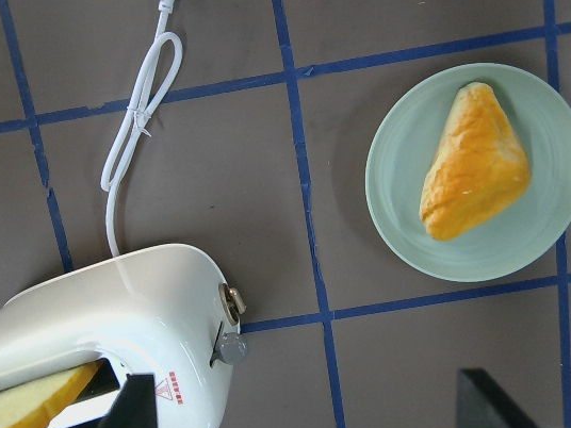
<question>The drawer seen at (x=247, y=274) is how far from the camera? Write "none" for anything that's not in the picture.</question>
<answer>none</answer>
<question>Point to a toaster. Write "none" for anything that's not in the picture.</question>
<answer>(x=84, y=332)</answer>
